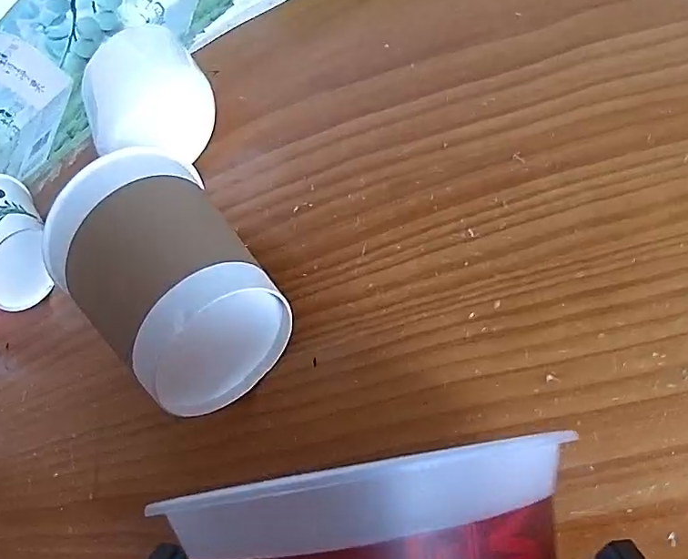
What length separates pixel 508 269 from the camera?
16.5cm

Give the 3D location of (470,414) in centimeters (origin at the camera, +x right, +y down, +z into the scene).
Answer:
(3.6, 3.8, 15.3)

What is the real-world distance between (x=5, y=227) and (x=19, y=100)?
25.8 centimetres

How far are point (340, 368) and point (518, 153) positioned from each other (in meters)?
0.093

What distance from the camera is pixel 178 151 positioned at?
0.838ft

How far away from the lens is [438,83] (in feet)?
0.695

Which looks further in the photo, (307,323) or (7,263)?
(7,263)

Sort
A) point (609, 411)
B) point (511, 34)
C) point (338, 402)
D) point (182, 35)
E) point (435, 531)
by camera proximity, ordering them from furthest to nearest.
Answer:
point (182, 35) → point (511, 34) → point (338, 402) → point (609, 411) → point (435, 531)

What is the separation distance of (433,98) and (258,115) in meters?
0.092

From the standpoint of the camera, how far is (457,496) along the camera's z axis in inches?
2.92

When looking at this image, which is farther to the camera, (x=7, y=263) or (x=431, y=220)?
(x=7, y=263)

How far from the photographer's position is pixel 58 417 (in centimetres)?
26.4

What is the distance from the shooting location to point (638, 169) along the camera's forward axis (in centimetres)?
15.5

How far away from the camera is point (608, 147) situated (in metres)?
0.164

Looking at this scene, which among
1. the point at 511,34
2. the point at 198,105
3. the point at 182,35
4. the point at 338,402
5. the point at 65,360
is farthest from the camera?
the point at 182,35

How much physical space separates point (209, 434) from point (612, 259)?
5.98 inches

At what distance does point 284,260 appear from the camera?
0.214 m

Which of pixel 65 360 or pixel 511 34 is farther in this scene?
pixel 65 360

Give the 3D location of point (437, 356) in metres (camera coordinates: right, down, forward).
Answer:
(0.028, 0.023, 0.166)

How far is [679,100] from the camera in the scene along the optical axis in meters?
0.157

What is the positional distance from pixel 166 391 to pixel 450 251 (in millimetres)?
99

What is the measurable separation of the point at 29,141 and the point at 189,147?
310mm

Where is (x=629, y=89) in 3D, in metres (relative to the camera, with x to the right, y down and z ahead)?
(0.094, -0.070, 0.168)
